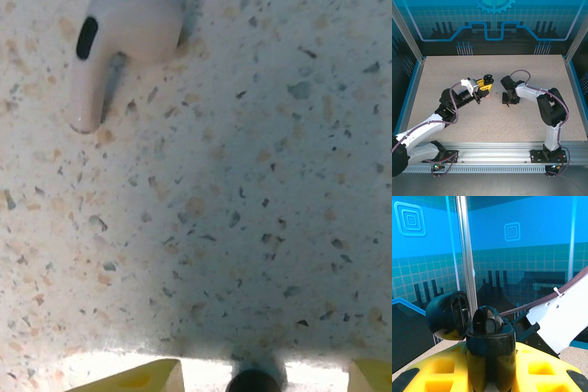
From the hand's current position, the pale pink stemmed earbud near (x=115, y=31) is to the left.
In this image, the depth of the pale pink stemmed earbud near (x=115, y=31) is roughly 3 inches.
